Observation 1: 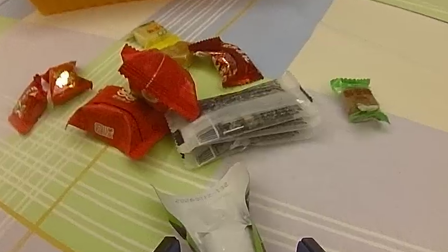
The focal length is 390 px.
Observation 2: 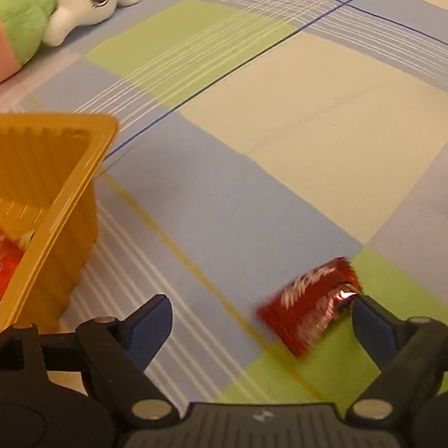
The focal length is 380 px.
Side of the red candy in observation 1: left.
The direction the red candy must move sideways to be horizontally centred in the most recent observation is left.
